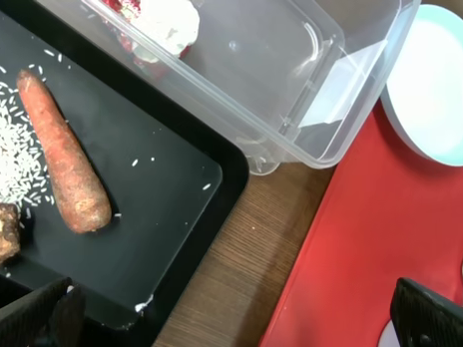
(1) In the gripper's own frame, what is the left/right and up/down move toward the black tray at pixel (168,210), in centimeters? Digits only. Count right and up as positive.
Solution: -6.0, -7.6
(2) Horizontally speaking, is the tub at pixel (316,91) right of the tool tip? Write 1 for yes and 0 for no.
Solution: 1
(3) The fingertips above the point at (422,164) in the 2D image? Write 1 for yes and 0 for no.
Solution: 0
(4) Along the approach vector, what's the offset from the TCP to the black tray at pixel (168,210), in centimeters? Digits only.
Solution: 17.1
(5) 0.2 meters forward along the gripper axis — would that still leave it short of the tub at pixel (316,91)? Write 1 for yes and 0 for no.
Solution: 1
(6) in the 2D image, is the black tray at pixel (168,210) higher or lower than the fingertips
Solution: higher
